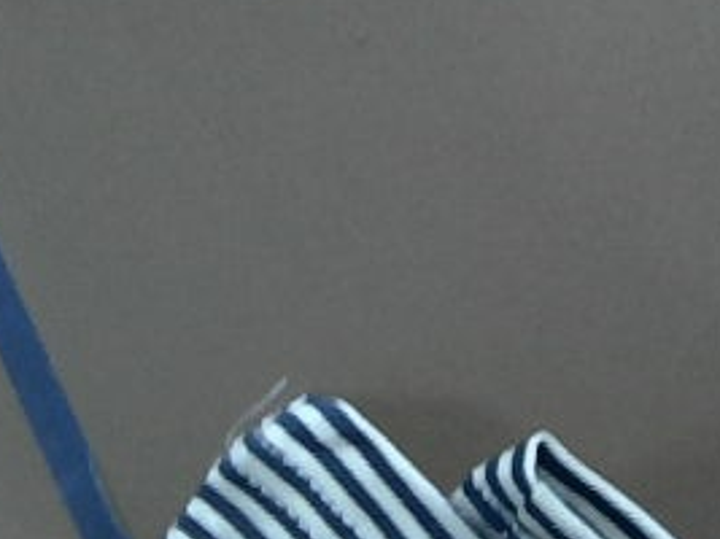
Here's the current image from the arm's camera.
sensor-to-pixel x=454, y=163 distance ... 22.0 cm
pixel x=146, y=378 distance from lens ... 24.0 cm
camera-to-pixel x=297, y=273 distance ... 23.0 cm
